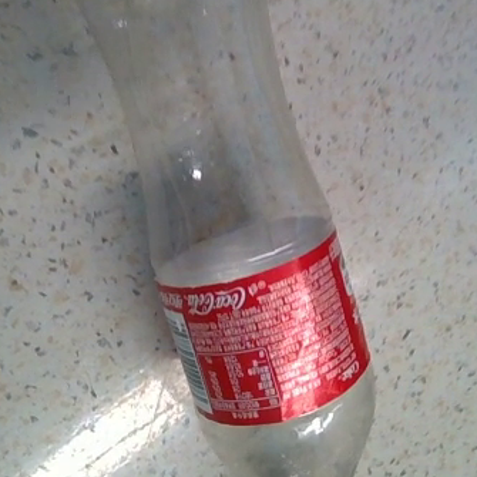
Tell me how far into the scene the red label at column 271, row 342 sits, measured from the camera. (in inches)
About 6.2 inches.

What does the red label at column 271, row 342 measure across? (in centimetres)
About 5.6 centimetres.

